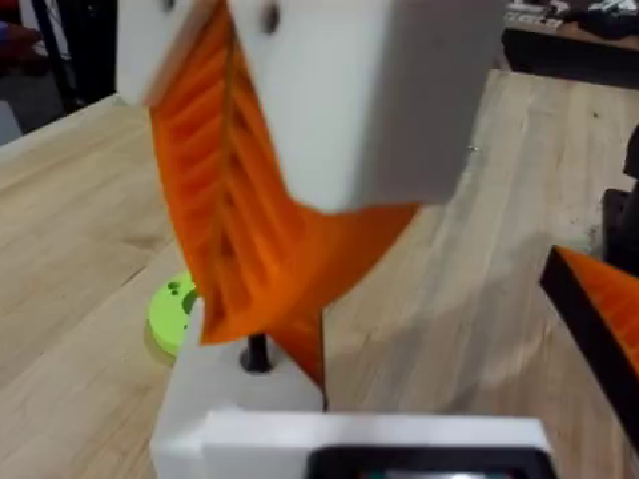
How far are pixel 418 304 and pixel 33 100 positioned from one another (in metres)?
3.010

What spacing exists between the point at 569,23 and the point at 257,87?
1954 mm

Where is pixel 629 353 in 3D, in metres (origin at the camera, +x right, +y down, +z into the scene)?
(0.067, 0.025, 0.105)

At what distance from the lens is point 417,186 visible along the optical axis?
0.289 feet

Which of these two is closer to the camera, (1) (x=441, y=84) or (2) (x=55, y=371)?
(1) (x=441, y=84)

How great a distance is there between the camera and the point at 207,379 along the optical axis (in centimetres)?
15.0

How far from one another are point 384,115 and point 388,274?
1.209 feet

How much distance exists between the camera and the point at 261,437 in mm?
111

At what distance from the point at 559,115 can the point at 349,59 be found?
77.9 cm

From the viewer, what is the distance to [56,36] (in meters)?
2.499

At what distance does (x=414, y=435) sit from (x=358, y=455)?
0.011 meters

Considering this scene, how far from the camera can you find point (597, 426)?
32.2cm

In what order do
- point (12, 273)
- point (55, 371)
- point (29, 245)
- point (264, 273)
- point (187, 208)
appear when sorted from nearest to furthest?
point (264, 273) < point (187, 208) < point (55, 371) < point (12, 273) < point (29, 245)

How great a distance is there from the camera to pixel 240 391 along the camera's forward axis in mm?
145

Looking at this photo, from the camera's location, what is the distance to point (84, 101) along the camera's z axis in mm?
2583

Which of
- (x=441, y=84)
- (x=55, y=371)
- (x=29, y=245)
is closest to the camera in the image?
(x=441, y=84)

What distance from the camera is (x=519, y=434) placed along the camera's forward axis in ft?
0.297

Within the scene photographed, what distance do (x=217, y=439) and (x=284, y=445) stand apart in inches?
1.25

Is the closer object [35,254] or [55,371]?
[55,371]

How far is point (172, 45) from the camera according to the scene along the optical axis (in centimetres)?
11.9

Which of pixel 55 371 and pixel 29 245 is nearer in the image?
pixel 55 371

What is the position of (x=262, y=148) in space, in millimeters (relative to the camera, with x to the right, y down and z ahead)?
(-12, -20, 105)

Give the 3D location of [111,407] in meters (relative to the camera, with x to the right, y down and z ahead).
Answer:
(-0.139, 0.112, 0.321)
